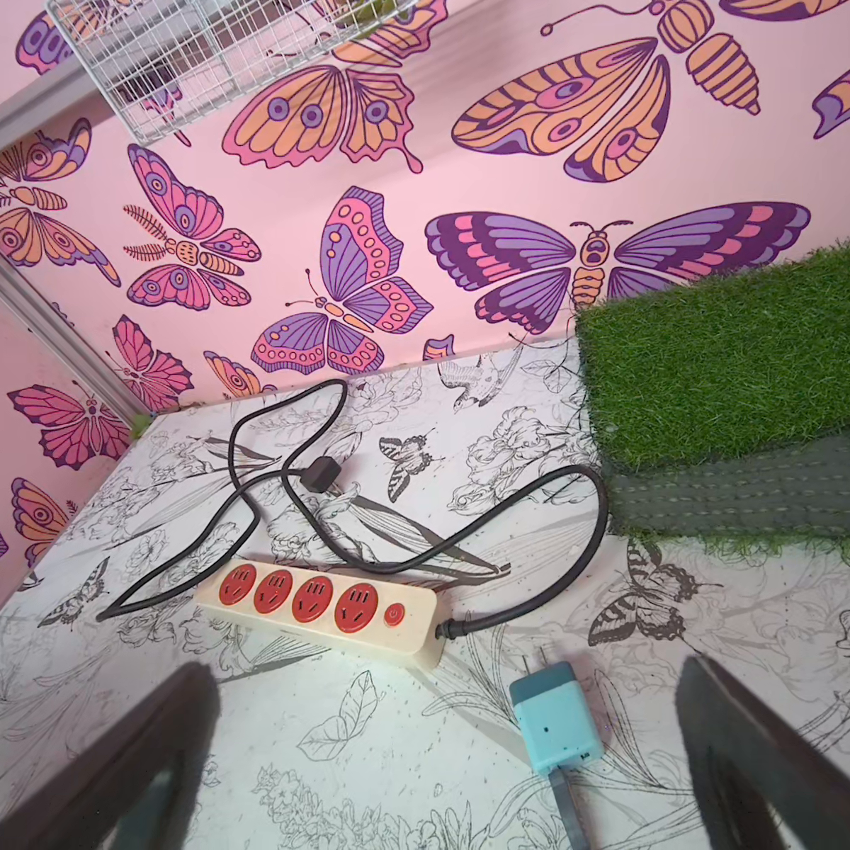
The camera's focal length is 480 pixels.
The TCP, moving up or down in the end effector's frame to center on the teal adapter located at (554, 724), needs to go 180 millimeters down.
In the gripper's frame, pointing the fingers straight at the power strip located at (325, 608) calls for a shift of 97 millimeters left and 207 millimeters down.
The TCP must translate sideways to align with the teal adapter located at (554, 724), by 61 millimeters right.
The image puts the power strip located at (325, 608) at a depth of 378 millimeters.
